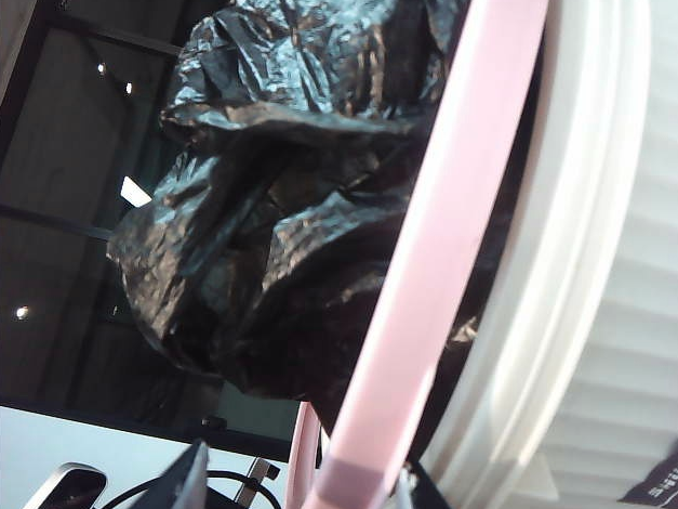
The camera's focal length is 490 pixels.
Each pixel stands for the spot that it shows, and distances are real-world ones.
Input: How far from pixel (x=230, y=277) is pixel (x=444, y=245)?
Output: 6.1cm.
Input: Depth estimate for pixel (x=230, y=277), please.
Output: 12.6cm.
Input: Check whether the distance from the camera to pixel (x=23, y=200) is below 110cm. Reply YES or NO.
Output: NO.
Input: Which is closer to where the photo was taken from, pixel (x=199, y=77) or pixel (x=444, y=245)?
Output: Pixel (x=444, y=245).
